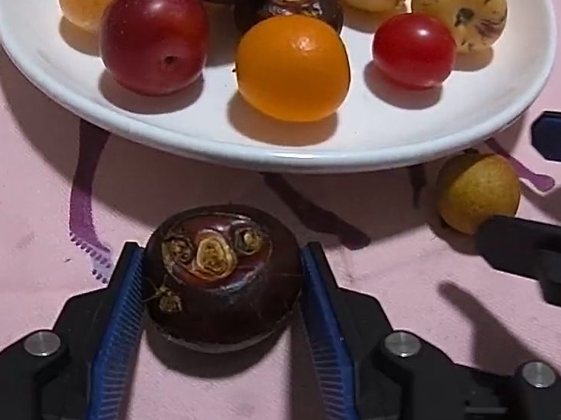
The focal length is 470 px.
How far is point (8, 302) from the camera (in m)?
0.127
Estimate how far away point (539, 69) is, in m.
0.139
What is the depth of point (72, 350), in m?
0.078
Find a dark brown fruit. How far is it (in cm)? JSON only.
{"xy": [225, 273], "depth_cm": 10.6}
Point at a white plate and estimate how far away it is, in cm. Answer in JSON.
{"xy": [381, 125], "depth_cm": 15.9}
